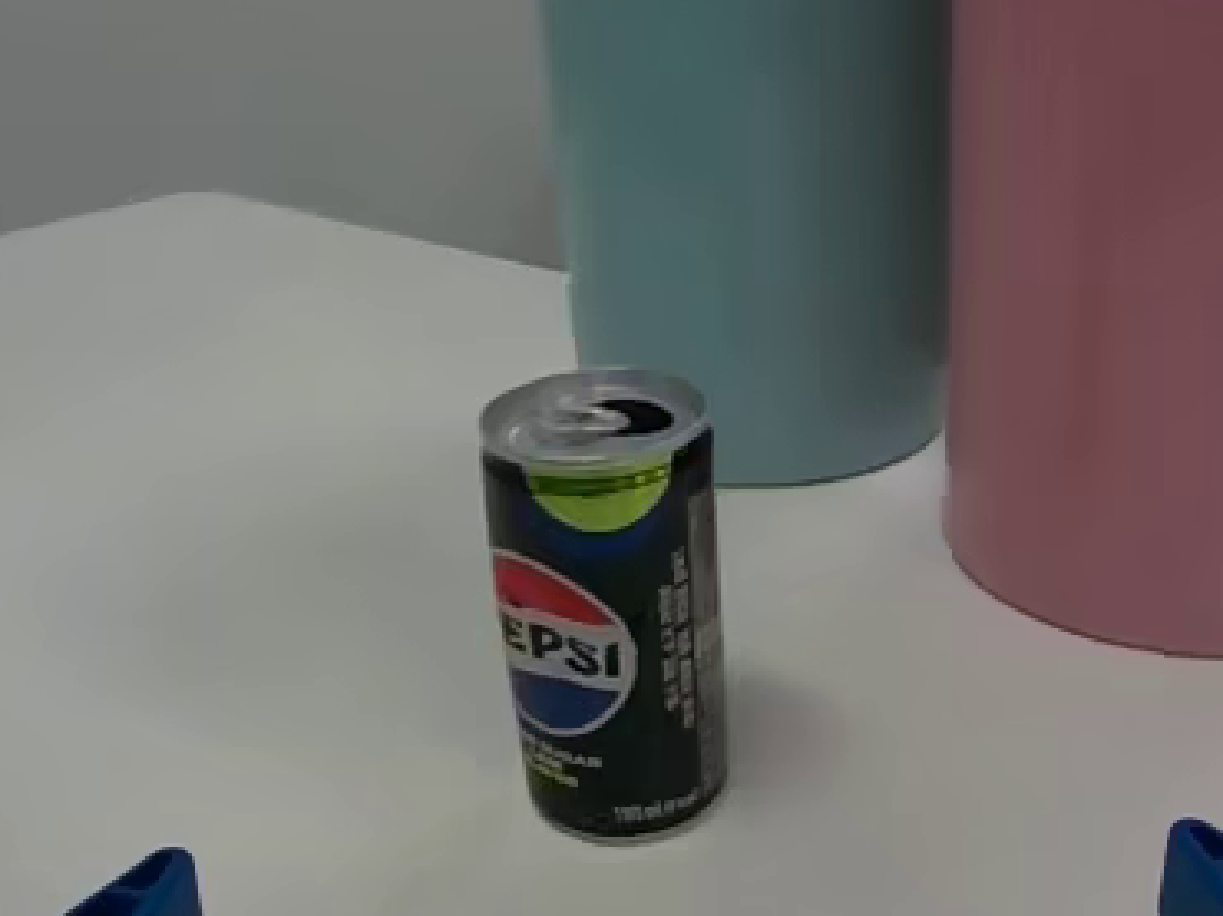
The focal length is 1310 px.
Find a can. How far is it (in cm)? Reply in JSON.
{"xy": [603, 520], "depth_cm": 27.4}
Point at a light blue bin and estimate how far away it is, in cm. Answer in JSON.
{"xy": [751, 81], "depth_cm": 41.2}
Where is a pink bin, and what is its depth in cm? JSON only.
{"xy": [1218, 140], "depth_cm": 30.6}
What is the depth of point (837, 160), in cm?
42.7
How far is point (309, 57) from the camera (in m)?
1.557
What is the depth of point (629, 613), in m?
0.284
